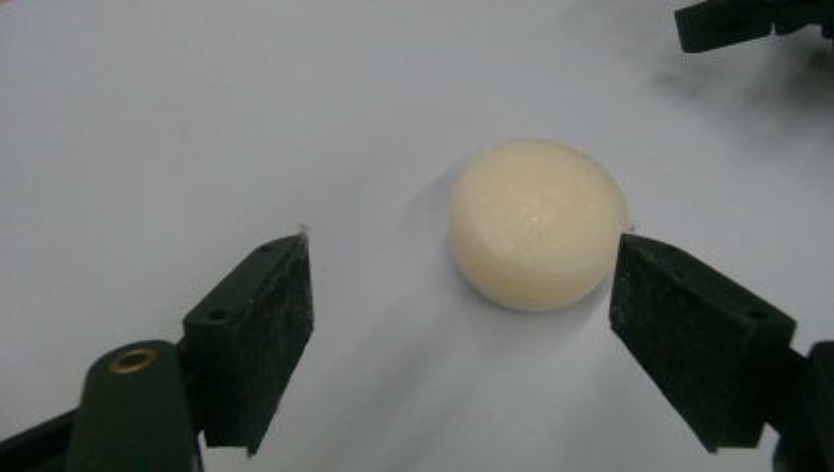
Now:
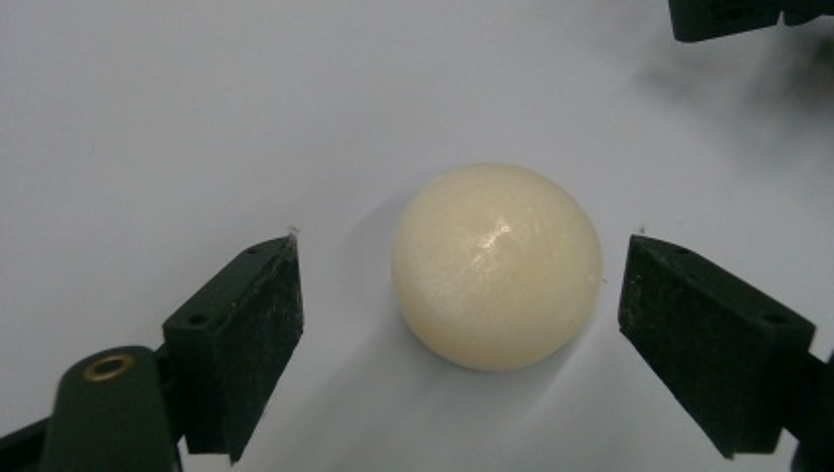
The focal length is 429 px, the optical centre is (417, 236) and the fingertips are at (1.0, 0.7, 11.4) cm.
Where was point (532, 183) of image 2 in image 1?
[567, 153]
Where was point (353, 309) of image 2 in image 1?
[407, 264]
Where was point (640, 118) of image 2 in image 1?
[655, 113]
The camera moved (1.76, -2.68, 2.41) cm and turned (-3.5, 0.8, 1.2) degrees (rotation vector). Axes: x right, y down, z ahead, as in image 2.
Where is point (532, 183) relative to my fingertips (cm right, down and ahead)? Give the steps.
Match in image 1: (567, 153)
Lens distortion: small
With the camera's turn undone = (567, 153) rotated by (3.5, -0.8, -1.2) degrees = (560, 123)
Parallax in y = 123 - 183 = -60 px
Pixels from centre = 123 - 236 = -113 px
Depth = (focal length * move down - pixels from centre * move ahead) / parallax = (429 * (-2.68) - (-113) * 2.41) / (-60) = (-1149.72 - (-272.33)) / (-60) = -877.39 / (-60) = 14.6 cm
Right of the camera = (x - centre x) * depth / focal length = (532 - 417) * 14.6 / 429 = 3.9 cm
Down from the camera = (y - centre y) * depth / focal length = (183 - 236) * 14.6 / 429 = -1.8 cm
From the fingertips = (right, down, depth) - fingertips = (3.9, -1.8, 14.6) - (1.0, 0.7, 11.4) = (2.9, -2.5, 3.2) cm
Would the fingertips close on that exact spot? no
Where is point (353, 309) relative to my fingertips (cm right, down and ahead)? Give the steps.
Match in image 1: (407, 264)
Lens distortion: small
With the camera's turn undone = (407, 264) rotated by (3.5, -0.8, -1.2) degrees = (401, 238)
Parallax in y = 238 - 309 = -71 px
Pixels from centre = 238 - 236 = 2 px
Depth = (focal length * move down - pixels from centre * move ahead) / parallax = (429 * (-2.68) - 2 * 2.41) / (-71) = (-1149.72 - 4.82) / (-71) = -1154.54 / (-71) = 16.3 cm
Right of the camera = (x - centre x) * depth / focal length = (353 - 417) * 16.3 / 429 = -2.4 cm
Down from the camera = (y - centre y) * depth / focal length = (309 - 236) * 16.3 / 429 = 2.8 cm
From the fingertips = (right, down, depth) - fingertips = (-2.4, 2.8, 16.3) - (1.0, 0.7, 11.4) = (-3.4, 2.1, 4.9) cm
Would the fingertips close on that exact spot? no
